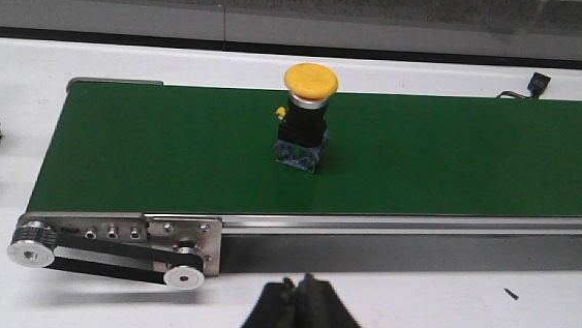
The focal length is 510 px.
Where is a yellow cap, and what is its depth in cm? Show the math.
Location: (312, 82)
Endpoints: (284, 81), (337, 81)
Apparent size = 337 − 284 = 53 px
Real size ≈ 3.6 cm
Distance = focal length × real size / apparent size = 510 × 3.6 / 53 = 34.6 cm
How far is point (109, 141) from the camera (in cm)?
38.8
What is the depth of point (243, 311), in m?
0.382
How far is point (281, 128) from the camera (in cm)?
37.2
